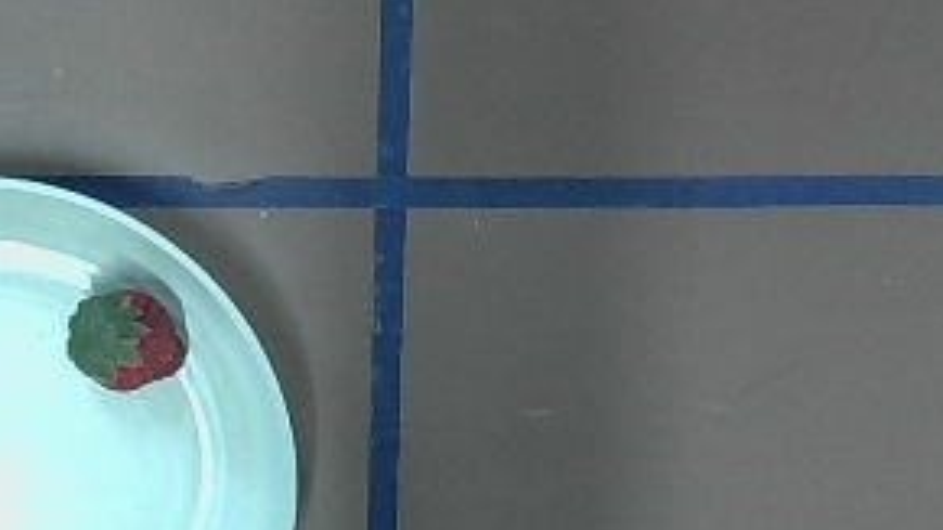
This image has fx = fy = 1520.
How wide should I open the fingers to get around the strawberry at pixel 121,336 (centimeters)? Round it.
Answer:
It's about 3 cm across.
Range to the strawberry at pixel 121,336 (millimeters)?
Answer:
462 mm, roughly.
